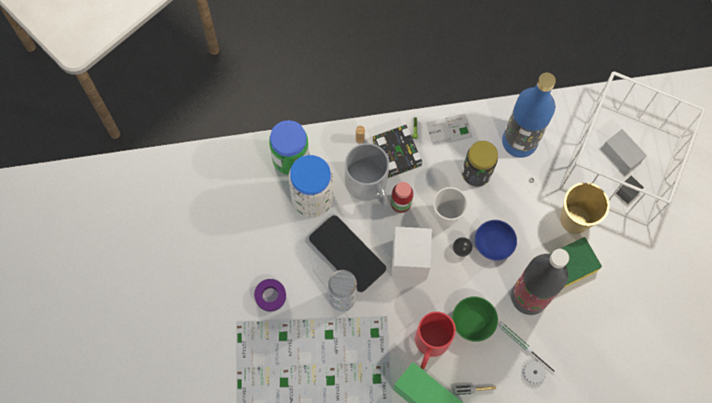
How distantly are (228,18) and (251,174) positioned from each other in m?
1.070

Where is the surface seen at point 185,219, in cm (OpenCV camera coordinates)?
(-34.7, 3.7, 210.3)

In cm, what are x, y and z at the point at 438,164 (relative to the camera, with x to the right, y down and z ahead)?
(17.1, -7.7, 214.7)

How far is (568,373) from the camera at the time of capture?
201.7cm

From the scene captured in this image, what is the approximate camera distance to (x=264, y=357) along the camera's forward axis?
2.017m

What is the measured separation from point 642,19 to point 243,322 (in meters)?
1.696

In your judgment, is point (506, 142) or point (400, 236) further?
point (506, 142)

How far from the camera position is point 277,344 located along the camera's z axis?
202.5 centimetres

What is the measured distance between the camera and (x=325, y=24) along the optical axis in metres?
3.071

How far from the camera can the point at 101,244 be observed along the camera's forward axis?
82.06 inches

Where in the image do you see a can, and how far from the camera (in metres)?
[342, 290], 1.923 metres

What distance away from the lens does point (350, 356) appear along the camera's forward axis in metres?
2.020

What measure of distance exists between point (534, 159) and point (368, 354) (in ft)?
1.756

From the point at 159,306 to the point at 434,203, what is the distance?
1.905 feet

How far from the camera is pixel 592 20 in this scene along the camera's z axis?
121.52 inches

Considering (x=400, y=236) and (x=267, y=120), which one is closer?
(x=400, y=236)

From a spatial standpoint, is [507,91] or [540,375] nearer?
[540,375]

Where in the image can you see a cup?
[583,207]

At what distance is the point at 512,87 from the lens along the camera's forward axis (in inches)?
118.72
